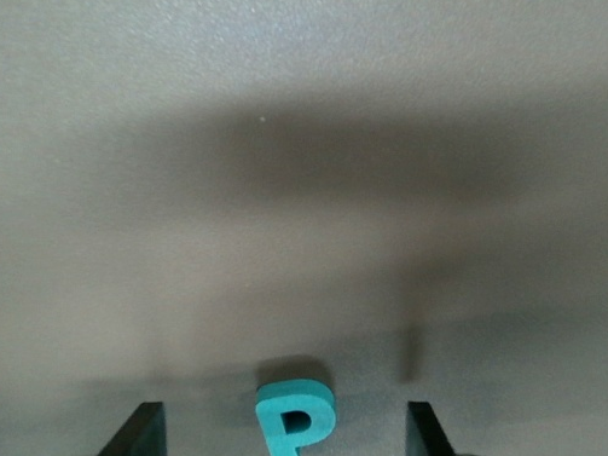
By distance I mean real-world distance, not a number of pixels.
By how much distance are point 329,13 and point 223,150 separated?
0.146 feet

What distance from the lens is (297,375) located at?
0.15 m

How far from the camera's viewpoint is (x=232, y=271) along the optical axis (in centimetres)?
14.1

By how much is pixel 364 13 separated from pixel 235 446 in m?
0.14

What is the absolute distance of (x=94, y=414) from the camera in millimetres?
160

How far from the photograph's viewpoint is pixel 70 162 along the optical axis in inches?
5.19

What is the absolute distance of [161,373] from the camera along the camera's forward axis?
0.15 m

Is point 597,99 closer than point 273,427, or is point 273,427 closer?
point 597,99

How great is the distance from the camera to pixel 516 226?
0.13 m

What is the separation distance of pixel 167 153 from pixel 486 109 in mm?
87

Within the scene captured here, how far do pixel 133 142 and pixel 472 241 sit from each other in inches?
3.93

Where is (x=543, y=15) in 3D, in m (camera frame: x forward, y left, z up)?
(0.116, -0.060, 0.053)

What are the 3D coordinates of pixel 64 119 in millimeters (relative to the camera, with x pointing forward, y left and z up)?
(128, 65, 29)

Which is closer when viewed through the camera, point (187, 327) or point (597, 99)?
point (597, 99)

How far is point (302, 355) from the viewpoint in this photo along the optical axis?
0.15 metres

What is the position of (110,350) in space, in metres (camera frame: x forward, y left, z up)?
(0.151, 0.062, -0.039)

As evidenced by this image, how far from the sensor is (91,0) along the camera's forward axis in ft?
0.39

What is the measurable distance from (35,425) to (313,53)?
15.4 cm

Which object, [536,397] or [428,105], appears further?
[536,397]

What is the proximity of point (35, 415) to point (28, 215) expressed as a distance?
0.07 m

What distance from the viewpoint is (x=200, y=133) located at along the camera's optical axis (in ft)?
0.42
